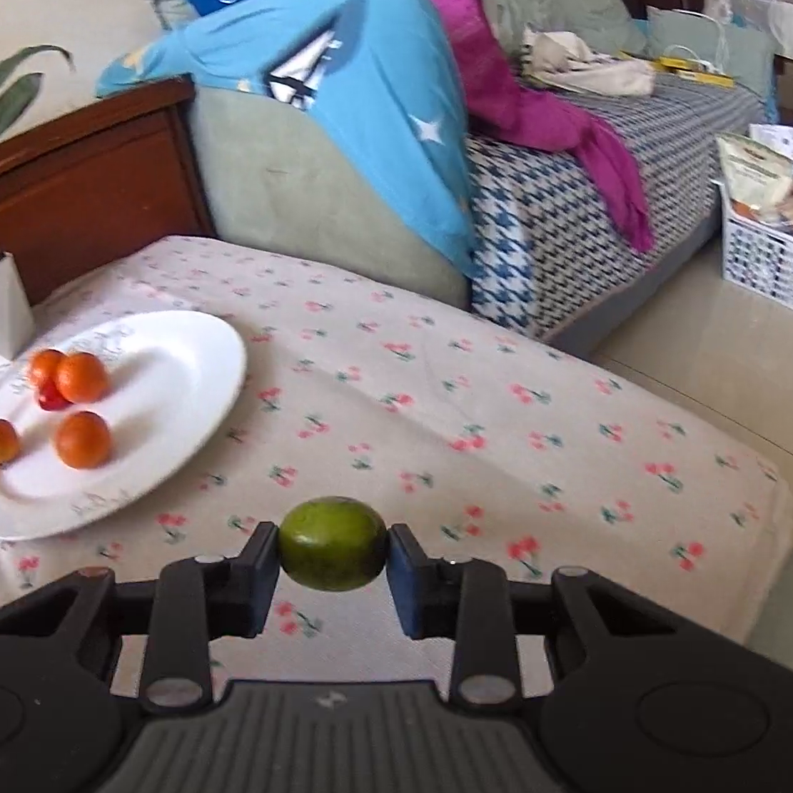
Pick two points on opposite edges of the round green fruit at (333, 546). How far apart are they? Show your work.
Real size ≈ 2.3 cm
Edge pixels: (333, 496), (333, 592)
Size in pixels = 592 − 496 = 96 px
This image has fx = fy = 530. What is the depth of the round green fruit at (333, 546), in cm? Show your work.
Distance from the camera = focal length × real size ÷ size in pixels = 530 × 2.3 ÷ 96 = 12.7 cm
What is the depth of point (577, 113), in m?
0.46
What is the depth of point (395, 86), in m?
0.31
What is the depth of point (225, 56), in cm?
40.8
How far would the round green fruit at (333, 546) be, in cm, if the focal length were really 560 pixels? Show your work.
Distance from the camera = focal length × real size ÷ size in pixels = 560 × 2.3 ÷ 96 = 13.4 cm
